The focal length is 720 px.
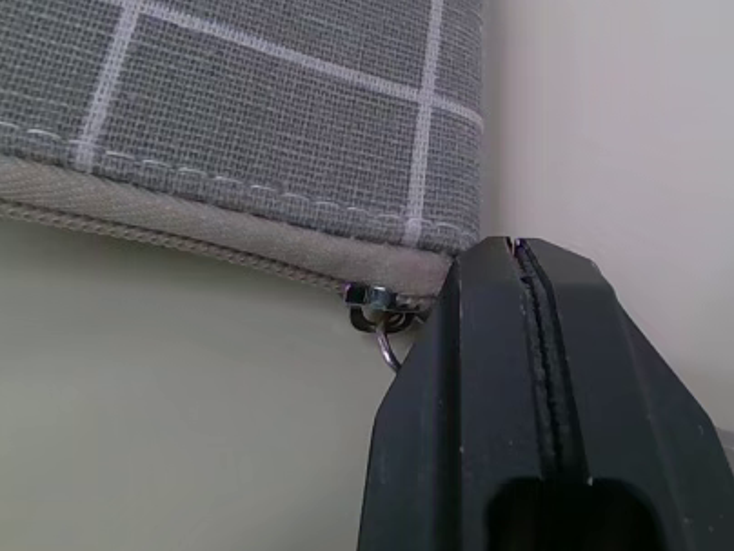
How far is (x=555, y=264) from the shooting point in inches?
3.02

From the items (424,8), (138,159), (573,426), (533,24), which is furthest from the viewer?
(533,24)

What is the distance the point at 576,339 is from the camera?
0.066m

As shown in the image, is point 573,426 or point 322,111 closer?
point 573,426

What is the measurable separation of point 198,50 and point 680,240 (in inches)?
3.31

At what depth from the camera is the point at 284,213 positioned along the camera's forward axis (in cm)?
8.7

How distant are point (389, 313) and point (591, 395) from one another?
39mm

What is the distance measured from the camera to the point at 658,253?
118 mm

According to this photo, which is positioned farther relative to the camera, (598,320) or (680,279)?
(680,279)

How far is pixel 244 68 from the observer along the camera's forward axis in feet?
0.302

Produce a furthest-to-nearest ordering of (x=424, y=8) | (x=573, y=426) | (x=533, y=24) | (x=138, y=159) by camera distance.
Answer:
(x=533, y=24), (x=424, y=8), (x=138, y=159), (x=573, y=426)

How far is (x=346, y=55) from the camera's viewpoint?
99 mm

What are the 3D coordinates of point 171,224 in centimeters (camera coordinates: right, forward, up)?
(-2.2, 8.5, 0.6)

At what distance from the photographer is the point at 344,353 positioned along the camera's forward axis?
100 mm

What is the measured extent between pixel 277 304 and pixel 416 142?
0.100ft

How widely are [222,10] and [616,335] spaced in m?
0.065

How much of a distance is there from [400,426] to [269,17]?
6.0 centimetres

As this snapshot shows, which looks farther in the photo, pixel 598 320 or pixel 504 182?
pixel 504 182

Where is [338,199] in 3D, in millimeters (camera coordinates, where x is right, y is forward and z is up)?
(-3, 90, 10)

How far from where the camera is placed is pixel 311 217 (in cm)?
8.8

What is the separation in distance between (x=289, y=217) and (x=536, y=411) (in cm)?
3.9

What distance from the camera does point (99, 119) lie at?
0.083 meters

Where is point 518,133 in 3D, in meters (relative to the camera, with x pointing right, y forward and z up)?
(0.028, 0.128, 0.026)
